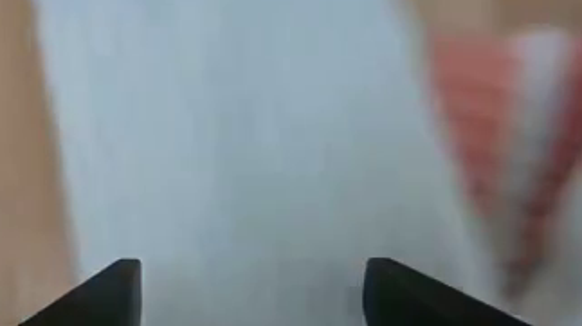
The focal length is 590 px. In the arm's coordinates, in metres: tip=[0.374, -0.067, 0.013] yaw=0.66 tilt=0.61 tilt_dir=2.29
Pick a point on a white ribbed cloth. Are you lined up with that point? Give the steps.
White ribbed cloth: pixel (240, 269)
Spot straight below the gripper: (258, 294)
Gap right in the picture ≈ -0.004 m
Gap up in the picture ≈ 0.005 m
Picture right, in the arm's axes = (cos(yaw), sin(yaw)) = (cos(0.66), sin(0.66)) = (0.790, 0.613)
Picture up, in the arm's axes = (-sin(yaw), cos(yaw)) = (-0.613, 0.790)
Move = gap right * picture right + gap up * picture up = -0.004 * (0.790, 0.613) + 0.005 * (-0.613, 0.790) = (-0.006, 0.001) m
Goal = tip + move = (0.374, -0.067) + (-0.006, 0.001) = (0.368, -0.066) m
Length of the move = sqrt((-0.006)^2 + 0.001^2) = 0.006 m
Lined up (within 0.02 m)? 0.006 < 0.02, so yes
